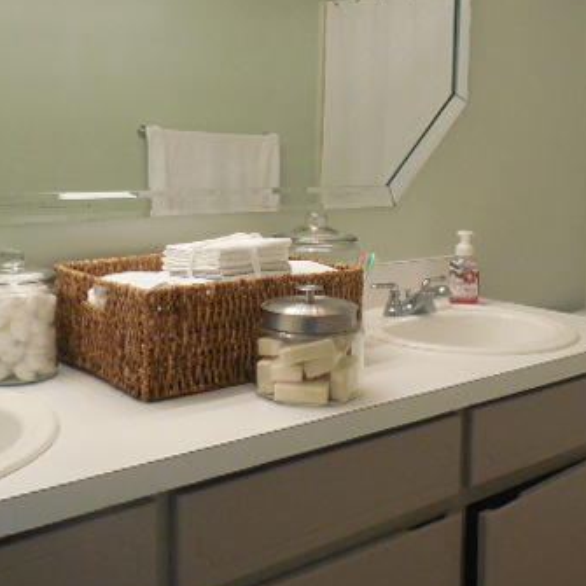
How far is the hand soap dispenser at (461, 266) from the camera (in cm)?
209.4
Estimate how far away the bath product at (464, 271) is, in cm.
209.4
